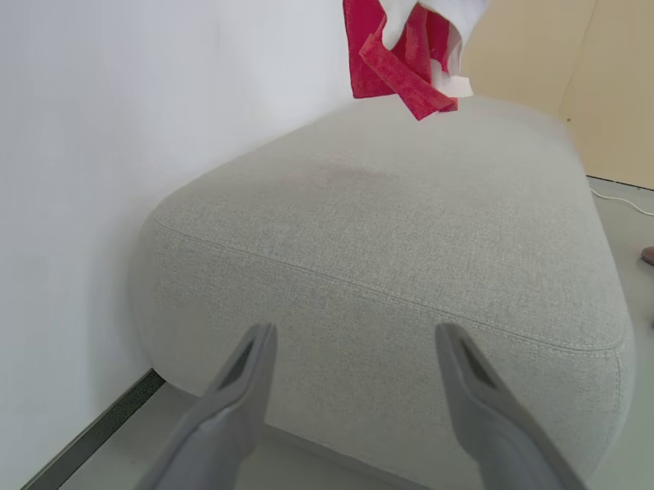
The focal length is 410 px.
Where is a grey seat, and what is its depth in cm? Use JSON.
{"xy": [415, 232], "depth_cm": 41.2}
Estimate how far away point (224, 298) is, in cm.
41.5
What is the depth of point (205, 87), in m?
0.546
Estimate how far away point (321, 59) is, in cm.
81.1
